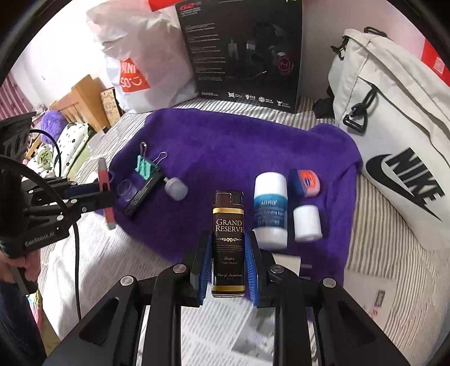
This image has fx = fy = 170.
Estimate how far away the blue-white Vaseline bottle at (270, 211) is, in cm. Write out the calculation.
Actual span: about 3.2 cm
Endpoints: (254, 211), (286, 211)
Span in pixels = 286 - 254 = 32 px
Distance = focal length * actual span / span in pixels = 170 * 3.2 / 32 = 17.0 cm
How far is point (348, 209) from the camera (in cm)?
15.1
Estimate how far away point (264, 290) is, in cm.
6.8
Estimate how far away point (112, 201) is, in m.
0.152
